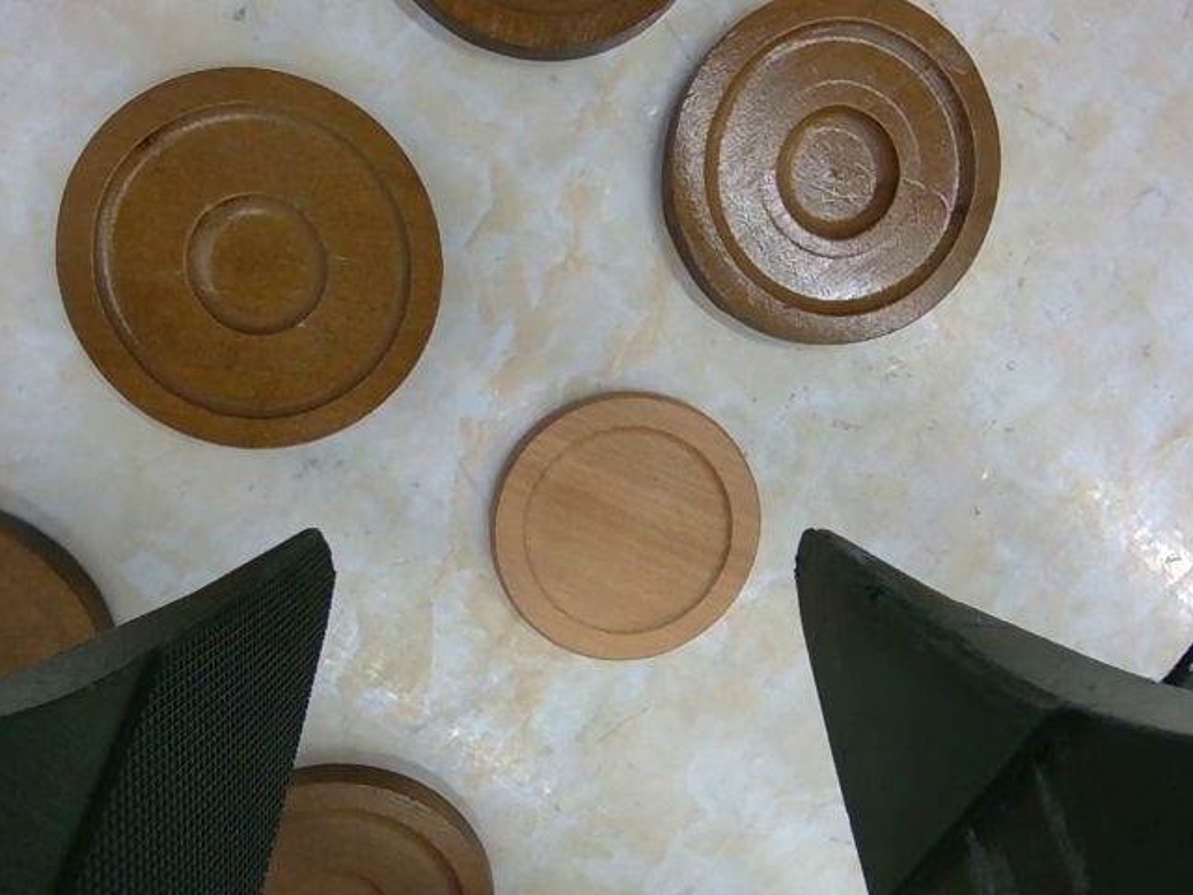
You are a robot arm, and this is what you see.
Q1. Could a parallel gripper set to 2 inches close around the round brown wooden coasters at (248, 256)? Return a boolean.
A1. False

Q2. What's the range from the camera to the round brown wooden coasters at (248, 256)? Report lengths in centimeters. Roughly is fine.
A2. 24 centimeters.

